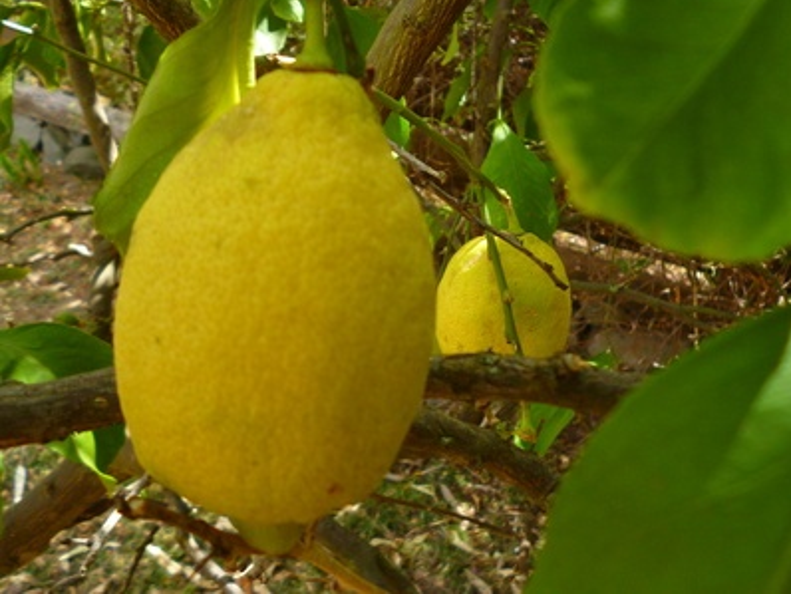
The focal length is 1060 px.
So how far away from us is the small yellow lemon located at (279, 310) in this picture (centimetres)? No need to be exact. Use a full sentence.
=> Relative to the camera, the small yellow lemon located at (279, 310) sits at a depth of 21 centimetres.
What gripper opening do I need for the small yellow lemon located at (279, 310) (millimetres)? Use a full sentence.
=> For the small yellow lemon located at (279, 310), the width is 63 millimetres.
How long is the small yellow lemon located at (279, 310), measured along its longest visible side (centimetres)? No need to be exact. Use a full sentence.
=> The longest visible dimension of the small yellow lemon located at (279, 310) is 9 centimetres.
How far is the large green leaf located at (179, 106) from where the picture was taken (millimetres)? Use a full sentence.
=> Looking through the camera, the large green leaf located at (179, 106) is about 254 millimetres away.
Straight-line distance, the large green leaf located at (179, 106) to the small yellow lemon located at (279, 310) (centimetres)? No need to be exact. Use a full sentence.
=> The large green leaf located at (179, 106) and the small yellow lemon located at (279, 310) are 7 centimetres apart.
